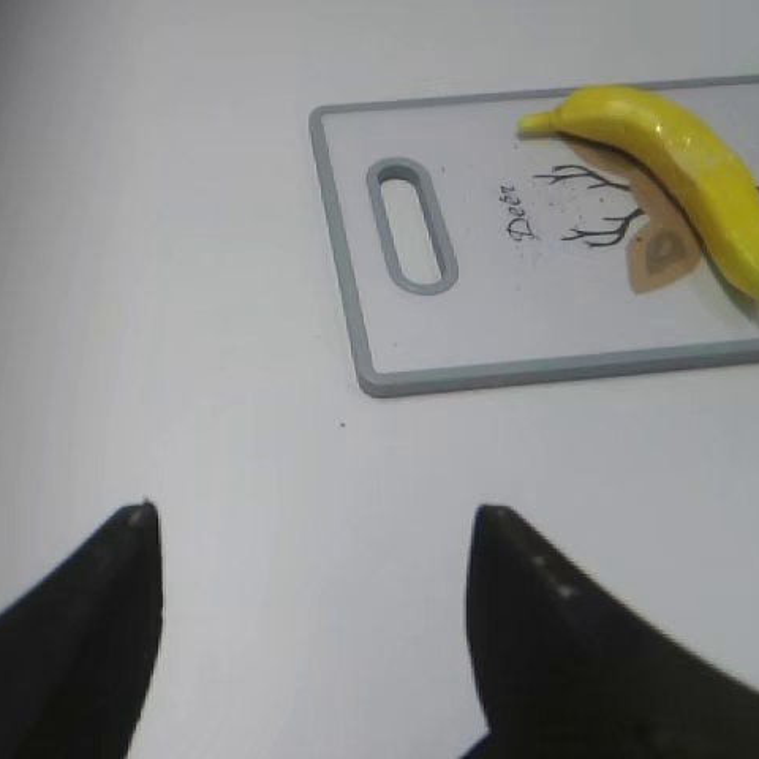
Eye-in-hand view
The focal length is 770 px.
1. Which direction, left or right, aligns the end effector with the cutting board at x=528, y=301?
right
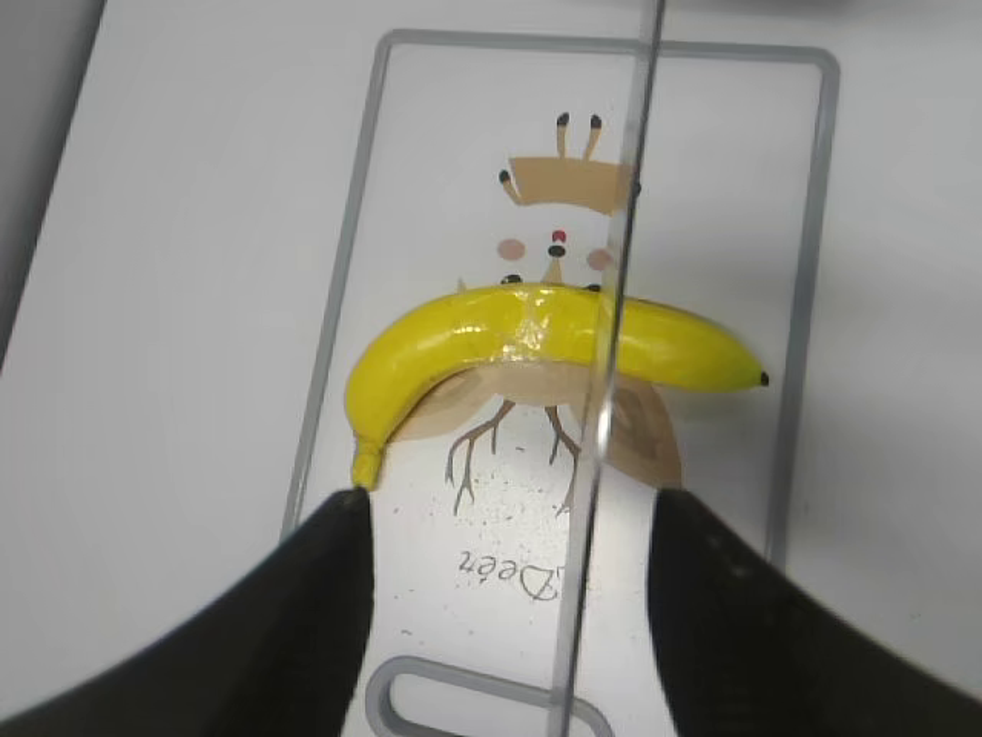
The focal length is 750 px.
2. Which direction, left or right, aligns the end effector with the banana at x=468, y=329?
left
